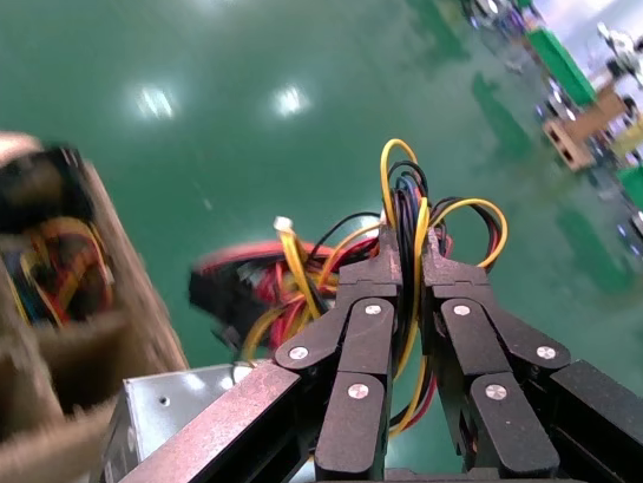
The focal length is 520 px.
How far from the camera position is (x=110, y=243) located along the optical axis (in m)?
0.51

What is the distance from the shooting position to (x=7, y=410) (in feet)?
1.53

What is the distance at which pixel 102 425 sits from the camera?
42.4 centimetres

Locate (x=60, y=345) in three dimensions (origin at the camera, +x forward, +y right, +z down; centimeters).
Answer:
(46.7, -22.3, 9.0)

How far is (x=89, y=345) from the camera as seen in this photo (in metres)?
0.49

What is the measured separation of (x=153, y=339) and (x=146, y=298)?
0.131 ft

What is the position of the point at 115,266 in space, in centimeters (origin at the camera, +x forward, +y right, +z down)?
(50.6, -19.3, 2.3)

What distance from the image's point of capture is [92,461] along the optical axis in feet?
1.54

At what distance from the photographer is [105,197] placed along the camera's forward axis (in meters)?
0.54

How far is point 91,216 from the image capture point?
1.741ft

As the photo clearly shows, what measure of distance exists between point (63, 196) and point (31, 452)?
0.25 metres

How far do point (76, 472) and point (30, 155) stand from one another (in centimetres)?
28.9

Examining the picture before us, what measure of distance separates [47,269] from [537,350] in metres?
0.48

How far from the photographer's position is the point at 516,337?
10.2 cm
